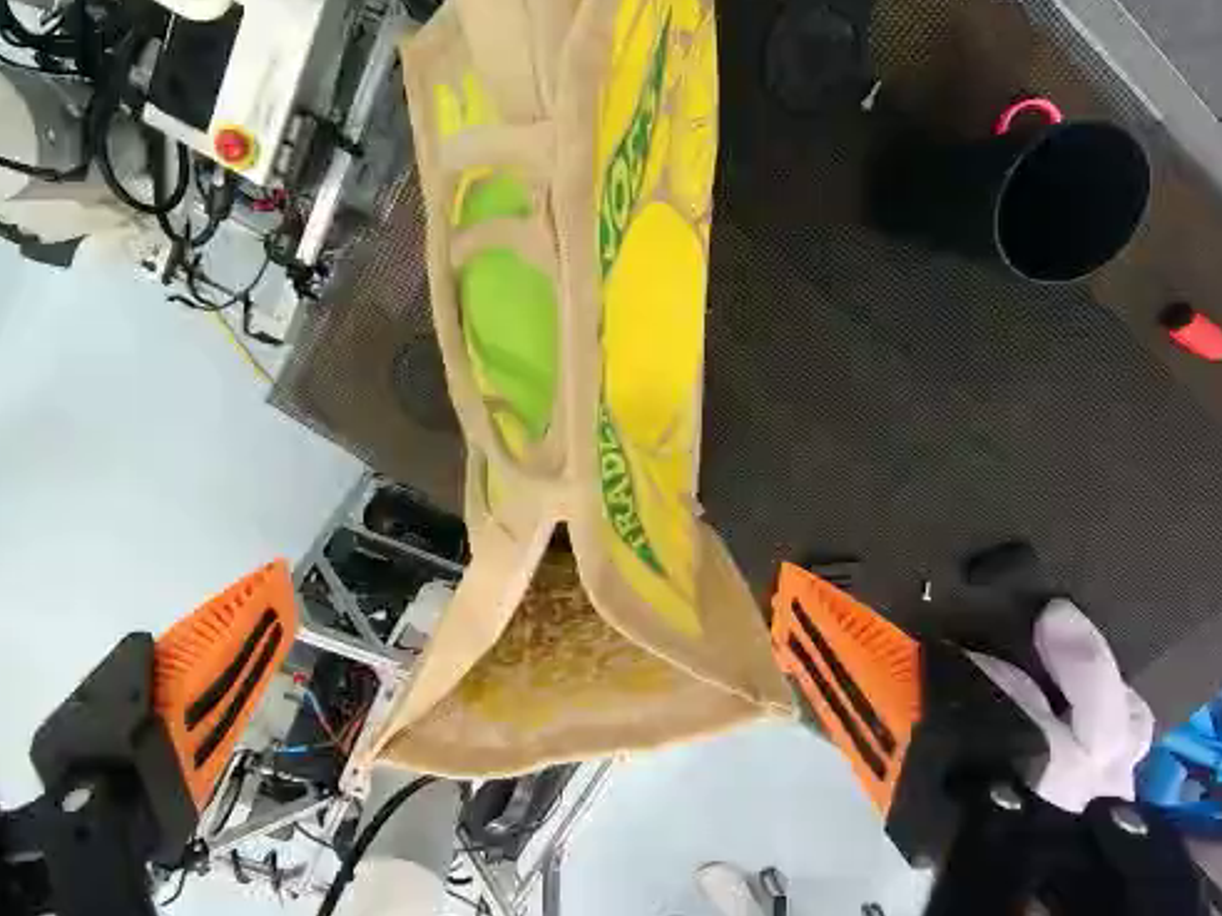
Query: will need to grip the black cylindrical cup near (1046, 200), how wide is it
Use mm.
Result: About 80 mm
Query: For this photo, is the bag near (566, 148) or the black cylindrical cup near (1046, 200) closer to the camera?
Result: The bag
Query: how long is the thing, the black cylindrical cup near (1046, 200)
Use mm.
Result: About 173 mm
